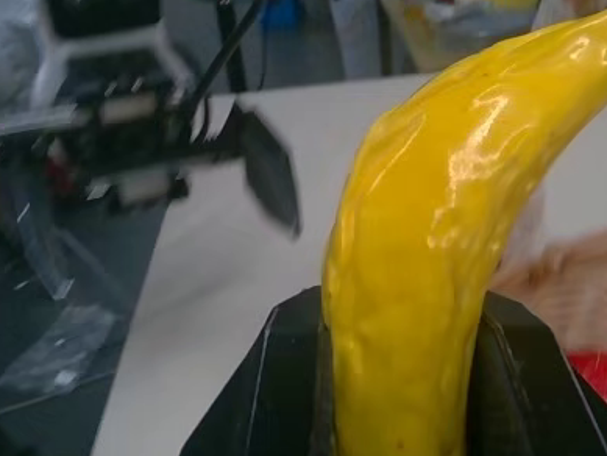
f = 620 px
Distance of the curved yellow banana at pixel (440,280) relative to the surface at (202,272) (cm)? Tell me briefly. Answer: It's about 36 cm.
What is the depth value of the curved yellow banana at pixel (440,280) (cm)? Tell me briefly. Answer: Close to 7 cm.
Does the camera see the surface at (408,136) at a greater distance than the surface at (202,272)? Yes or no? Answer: No
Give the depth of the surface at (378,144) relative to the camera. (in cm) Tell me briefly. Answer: 8 cm, roughly.
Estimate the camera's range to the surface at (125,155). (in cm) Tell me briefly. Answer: It's 27 cm away.
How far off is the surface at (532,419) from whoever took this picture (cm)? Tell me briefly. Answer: Looks like 6 cm.
